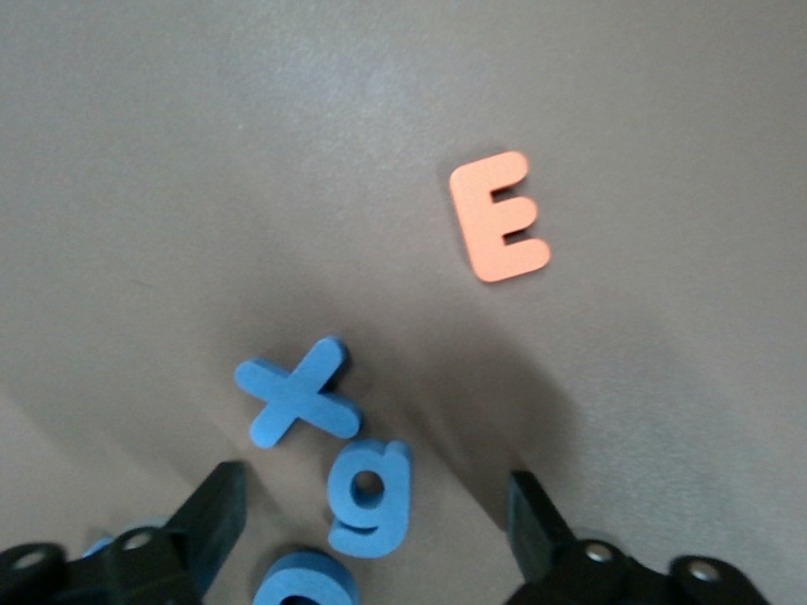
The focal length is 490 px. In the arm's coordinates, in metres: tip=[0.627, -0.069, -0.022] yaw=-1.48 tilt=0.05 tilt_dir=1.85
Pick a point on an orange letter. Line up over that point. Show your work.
Orange letter: pixel (501, 217)
Where the gripper would land: (376, 492)
Gap right in the image ≈ 0.038 m
Gap up in the image ≈ 0.088 m
Image right, in the arm's axes = (cos(yaw), sin(yaw)) = (cos(-1.48), sin(-1.48)) = (0.091, -0.996)
Image up, in the arm's axes = (-sin(yaw), cos(yaw)) = (0.996, 0.091)
Move = gap right * image right + gap up * image up = 0.038 * (0.091, -0.996) + 0.088 * (0.996, 0.091) = (0.091, -0.030) m
Target = tip + move = (0.627, -0.069) + (0.091, -0.030) = (0.718, -0.099) m
Length of the move = sqrt(0.091^2 + (-0.030)^2) = 0.096 m
Already lined up (within 0.02 m)? 0.096 >= 0.02, so no
